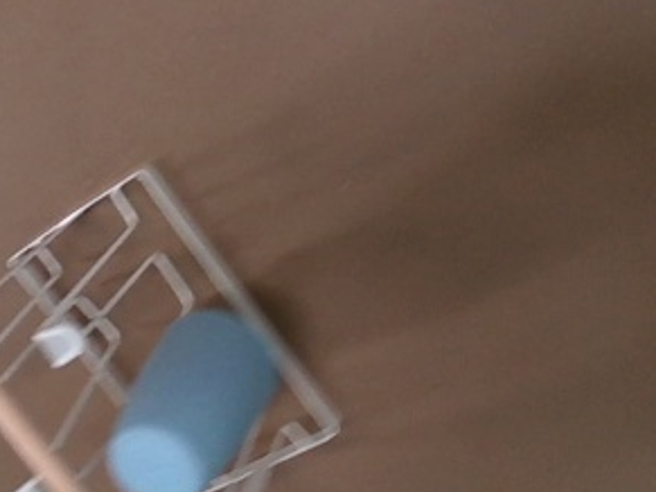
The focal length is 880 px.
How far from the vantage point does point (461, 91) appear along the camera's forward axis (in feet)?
1.647

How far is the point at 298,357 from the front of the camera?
0.601 metres

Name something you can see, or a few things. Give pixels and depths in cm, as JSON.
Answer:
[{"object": "cup", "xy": [197, 405], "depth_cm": 49.5}, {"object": "pale dowel", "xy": [48, 470], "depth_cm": 44.5}, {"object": "rack", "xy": [161, 190], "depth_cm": 56.1}]

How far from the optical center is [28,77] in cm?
54.5

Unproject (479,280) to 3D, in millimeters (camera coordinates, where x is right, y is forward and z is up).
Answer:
(90, 553, -21)

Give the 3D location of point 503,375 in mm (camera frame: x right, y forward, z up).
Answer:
(109, 578, -82)

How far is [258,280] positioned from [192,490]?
15.7 centimetres

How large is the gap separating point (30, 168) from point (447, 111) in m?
0.279

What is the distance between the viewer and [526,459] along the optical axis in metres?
0.603

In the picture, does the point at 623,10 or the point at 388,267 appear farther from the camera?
the point at 388,267

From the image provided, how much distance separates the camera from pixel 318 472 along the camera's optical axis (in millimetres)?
641

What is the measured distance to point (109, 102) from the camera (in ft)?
1.782

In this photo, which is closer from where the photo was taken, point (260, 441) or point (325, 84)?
point (325, 84)

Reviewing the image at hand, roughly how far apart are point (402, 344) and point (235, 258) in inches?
4.79

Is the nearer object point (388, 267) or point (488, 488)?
point (388, 267)

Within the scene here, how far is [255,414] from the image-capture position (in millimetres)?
559

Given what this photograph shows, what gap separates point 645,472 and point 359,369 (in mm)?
190

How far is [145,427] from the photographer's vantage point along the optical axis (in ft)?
1.527
